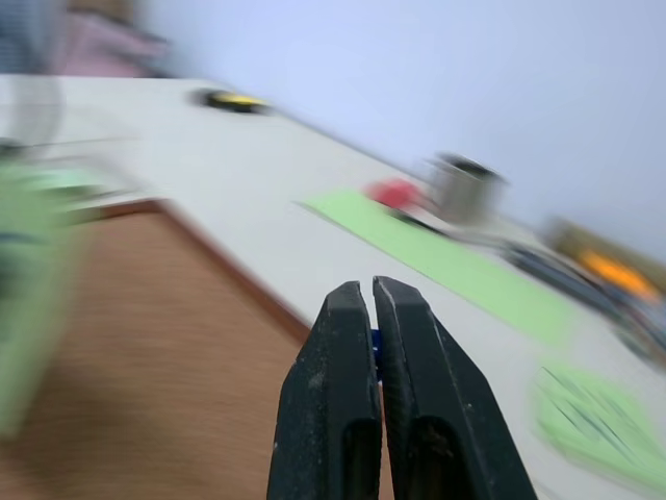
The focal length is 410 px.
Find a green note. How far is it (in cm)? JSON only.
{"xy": [355, 213], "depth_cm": 48.3}
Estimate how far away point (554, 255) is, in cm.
53.4
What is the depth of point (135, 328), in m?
0.240
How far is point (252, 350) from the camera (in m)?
0.248
